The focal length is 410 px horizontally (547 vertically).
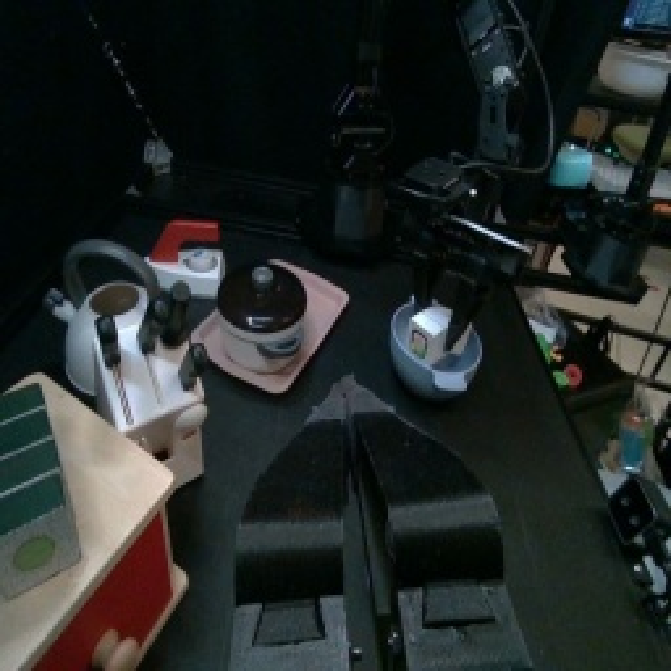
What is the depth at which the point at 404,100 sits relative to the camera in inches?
28.45

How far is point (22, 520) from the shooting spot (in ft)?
0.675

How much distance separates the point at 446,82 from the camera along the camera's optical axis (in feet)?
2.329

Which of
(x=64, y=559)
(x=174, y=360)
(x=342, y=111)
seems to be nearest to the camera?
(x=64, y=559)

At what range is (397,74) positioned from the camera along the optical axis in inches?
27.83

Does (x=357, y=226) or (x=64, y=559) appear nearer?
(x=64, y=559)

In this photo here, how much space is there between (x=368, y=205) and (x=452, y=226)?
0.249 meters

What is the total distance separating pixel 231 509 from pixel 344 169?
1.277 ft

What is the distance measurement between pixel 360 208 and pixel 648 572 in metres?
0.463

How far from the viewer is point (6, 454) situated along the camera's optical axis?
0.237 m

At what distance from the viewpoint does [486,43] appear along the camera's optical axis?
43.6cm

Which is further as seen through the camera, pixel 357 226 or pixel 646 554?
pixel 357 226

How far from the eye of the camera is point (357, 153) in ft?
1.887

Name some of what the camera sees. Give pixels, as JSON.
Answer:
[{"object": "kettle", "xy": [106, 289]}]

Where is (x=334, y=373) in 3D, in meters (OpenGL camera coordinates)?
(-0.003, -0.031, -0.483)

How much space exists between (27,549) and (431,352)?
36.2cm

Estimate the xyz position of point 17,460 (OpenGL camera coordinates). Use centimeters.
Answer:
(-18.5, -5.3, -23.5)

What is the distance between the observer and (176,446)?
337 millimetres
